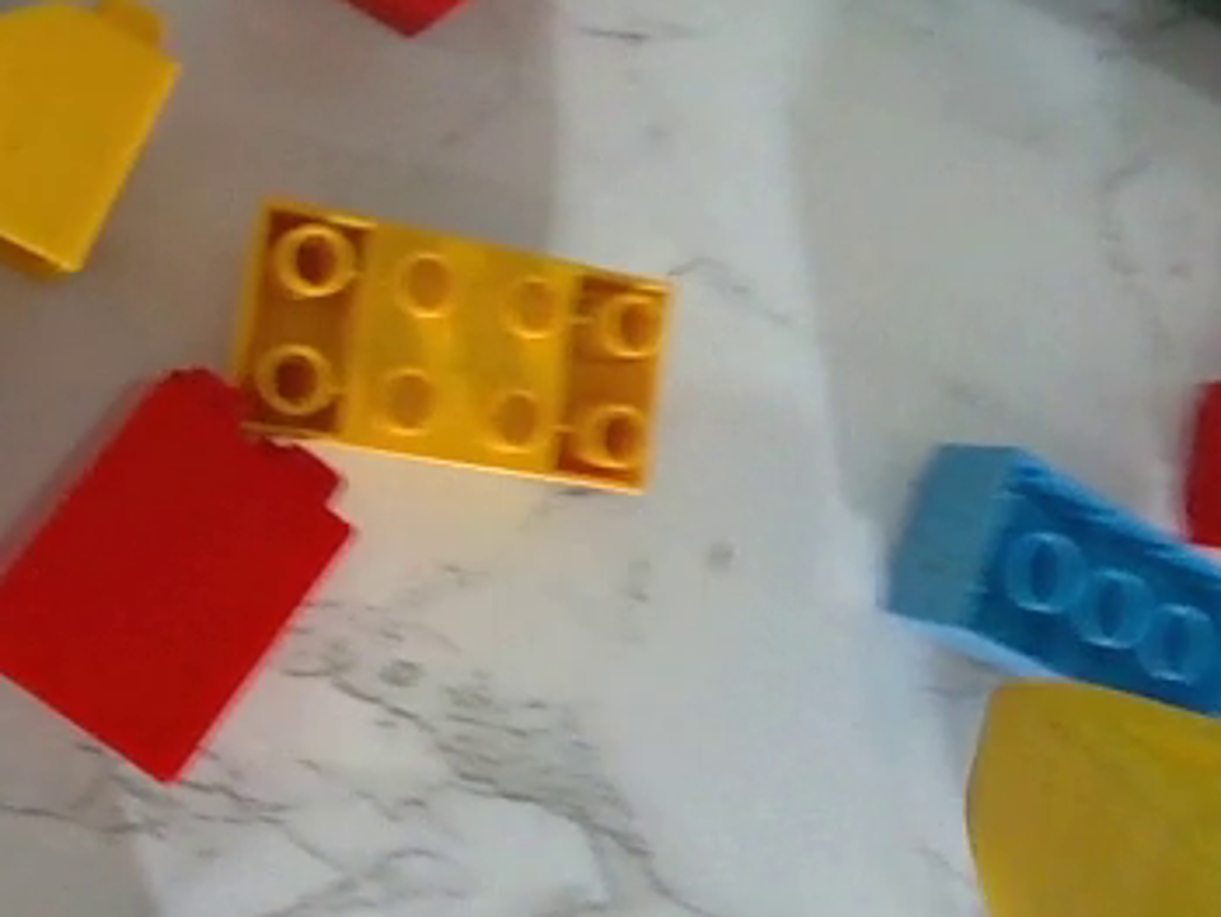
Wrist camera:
Using column numbers that increase to the right, is the column of the red brick near (158, 566) the smaller number compared with the flat yellow brick near (451, 346)?
Yes.

If you're looking at the flat yellow brick near (451, 346) in the image and want to look at the red brick near (158, 566) next, which way do you shift your gaze, left or right?
Left.

